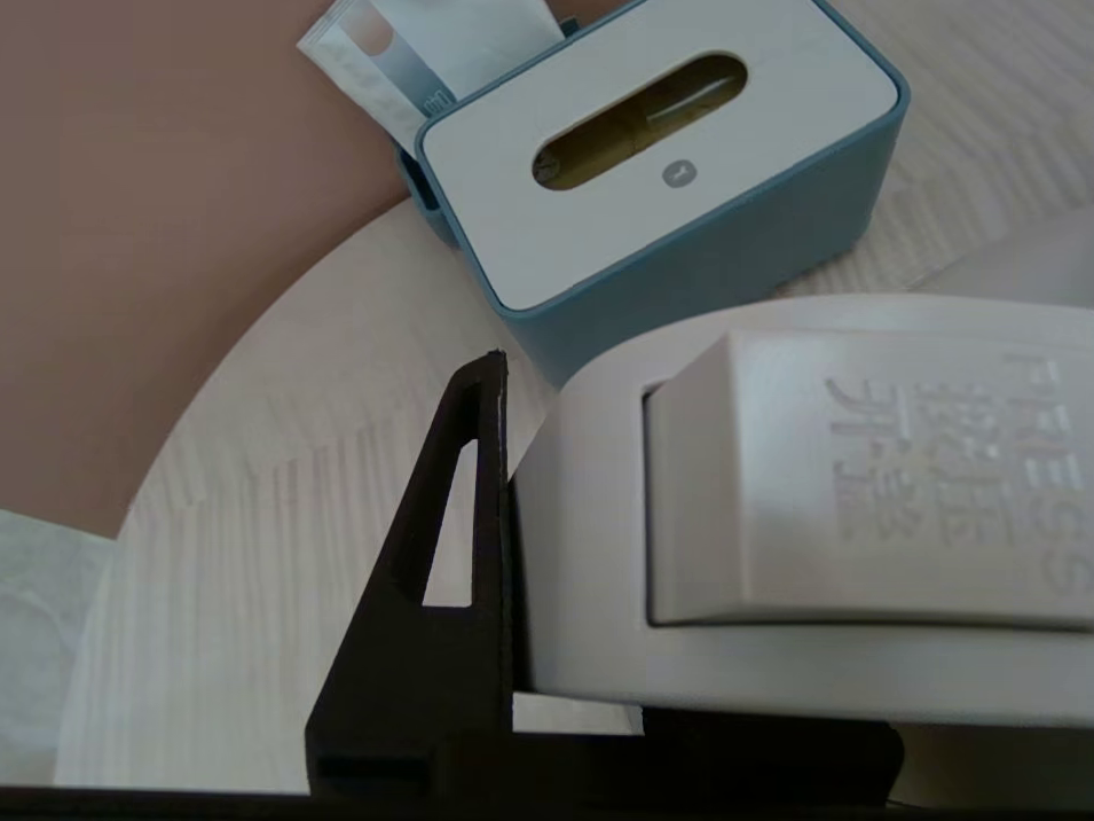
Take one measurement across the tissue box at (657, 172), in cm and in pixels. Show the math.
Real span: about 17.3 cm
Endpoints: (476, 276), (874, 50)
Apparent span = sqrt((874 - 476)^2 + (276 - 50)^2) = 458 px
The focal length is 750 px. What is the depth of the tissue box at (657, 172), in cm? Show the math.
Distance = focal length * real span / apparent span = 750 * 17.3 / 458 = 28.3 cm
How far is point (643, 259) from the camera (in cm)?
28.6
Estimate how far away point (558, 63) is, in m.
0.332
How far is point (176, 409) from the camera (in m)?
0.567
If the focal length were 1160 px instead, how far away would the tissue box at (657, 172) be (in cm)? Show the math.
Distance = focal length * real span / apparent span = 1160 * 17.3 / 458 = 43.8 cm
